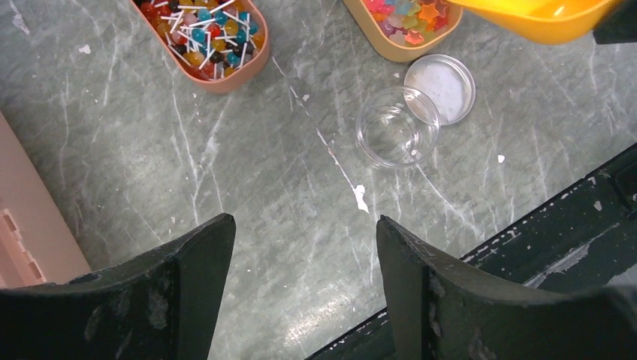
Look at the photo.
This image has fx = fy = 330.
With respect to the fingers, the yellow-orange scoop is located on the right.
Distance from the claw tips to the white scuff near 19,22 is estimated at 44.8 centimetres.
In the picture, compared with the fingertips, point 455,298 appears lower.
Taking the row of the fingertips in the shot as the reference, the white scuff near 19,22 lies above it.
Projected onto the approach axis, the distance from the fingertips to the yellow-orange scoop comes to 13.1 centimetres.
